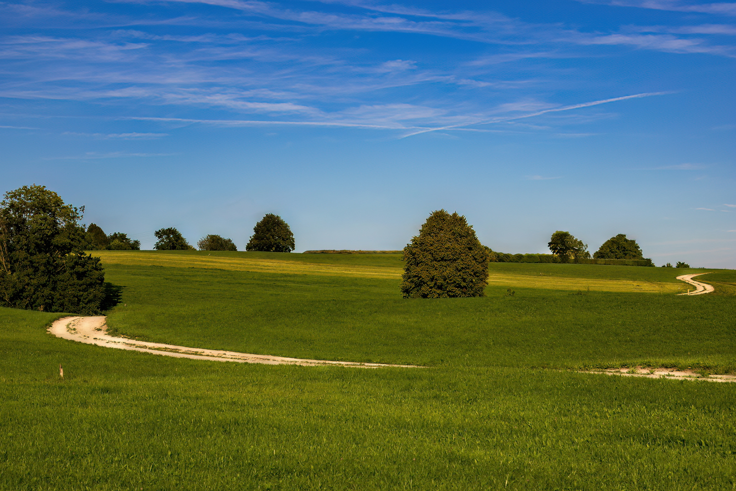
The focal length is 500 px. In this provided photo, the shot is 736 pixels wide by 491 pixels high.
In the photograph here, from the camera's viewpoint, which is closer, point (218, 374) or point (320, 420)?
point (320, 420)

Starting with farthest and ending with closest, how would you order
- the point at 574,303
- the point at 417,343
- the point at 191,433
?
the point at 574,303, the point at 417,343, the point at 191,433

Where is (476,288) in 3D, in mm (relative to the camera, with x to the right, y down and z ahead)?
(9006, 3568, 41344)

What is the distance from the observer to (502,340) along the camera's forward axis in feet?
88.1

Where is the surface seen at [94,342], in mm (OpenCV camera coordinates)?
(-16087, 5674, 29234)

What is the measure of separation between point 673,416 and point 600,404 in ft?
4.70

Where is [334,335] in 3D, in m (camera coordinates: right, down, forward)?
(-1.97, 5.32, 29.36)

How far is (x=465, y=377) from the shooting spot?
15039 millimetres

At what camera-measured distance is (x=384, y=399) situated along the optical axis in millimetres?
11789

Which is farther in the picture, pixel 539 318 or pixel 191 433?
pixel 539 318

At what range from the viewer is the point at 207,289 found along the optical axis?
54.8m

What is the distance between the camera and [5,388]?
12758 millimetres

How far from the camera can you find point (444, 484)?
266 inches

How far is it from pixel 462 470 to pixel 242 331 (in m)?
26.3

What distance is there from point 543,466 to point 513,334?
21.3m

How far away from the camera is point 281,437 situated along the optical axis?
8625 mm

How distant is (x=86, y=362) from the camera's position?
19.9m

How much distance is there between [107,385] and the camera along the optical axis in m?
13.5

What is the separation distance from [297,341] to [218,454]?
2097cm

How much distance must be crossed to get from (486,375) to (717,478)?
8696 mm

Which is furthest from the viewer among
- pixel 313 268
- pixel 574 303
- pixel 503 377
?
pixel 313 268

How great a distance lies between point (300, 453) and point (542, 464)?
12.1 ft

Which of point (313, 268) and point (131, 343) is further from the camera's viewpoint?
point (313, 268)
